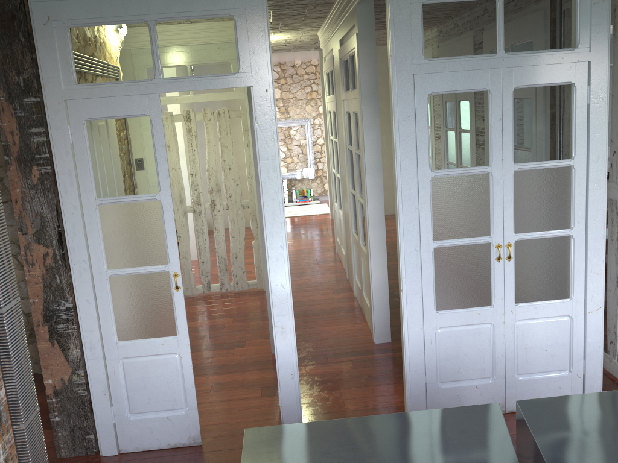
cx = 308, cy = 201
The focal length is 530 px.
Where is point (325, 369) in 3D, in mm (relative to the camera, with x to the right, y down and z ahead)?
(131, 1325, 4204)

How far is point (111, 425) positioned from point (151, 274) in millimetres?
1001

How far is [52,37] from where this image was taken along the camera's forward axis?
9.48 ft

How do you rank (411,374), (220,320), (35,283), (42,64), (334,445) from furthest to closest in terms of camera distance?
(220,320) > (411,374) > (35,283) > (42,64) > (334,445)

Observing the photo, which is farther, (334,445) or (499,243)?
(499,243)

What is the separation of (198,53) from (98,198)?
1.01 metres

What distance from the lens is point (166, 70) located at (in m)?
2.98

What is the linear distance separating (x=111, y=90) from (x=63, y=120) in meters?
0.32

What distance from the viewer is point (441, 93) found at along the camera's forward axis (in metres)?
3.09

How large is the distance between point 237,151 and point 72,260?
6.42m

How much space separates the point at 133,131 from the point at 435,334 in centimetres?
219

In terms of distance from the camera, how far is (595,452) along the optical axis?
2048mm

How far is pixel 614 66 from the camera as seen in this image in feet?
11.4

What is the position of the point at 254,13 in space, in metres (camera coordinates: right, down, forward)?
(-0.30, -1.03, 2.93)

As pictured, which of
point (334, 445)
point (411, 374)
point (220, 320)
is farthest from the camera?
point (220, 320)

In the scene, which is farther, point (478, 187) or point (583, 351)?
point (583, 351)

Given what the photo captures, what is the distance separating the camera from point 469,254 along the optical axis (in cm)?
327

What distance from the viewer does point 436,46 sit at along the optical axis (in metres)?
3.04

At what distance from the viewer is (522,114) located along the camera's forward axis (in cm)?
314

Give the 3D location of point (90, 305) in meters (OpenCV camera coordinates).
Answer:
(-1.29, 0.61, 3.15)

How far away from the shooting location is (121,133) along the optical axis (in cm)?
302

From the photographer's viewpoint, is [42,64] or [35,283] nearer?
[42,64]

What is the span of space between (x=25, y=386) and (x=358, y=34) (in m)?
3.32
